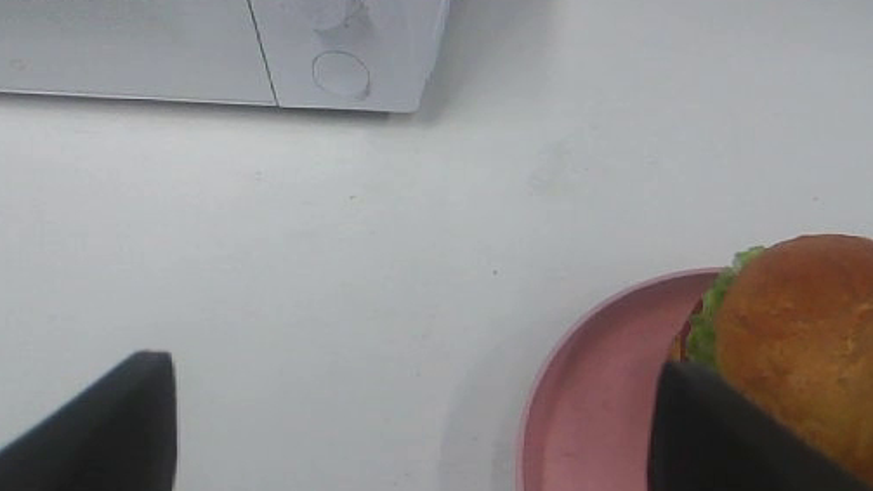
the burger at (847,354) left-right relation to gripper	right
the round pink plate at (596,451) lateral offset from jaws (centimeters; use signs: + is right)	+8
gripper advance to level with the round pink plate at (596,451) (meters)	0.22
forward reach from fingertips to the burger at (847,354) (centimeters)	16
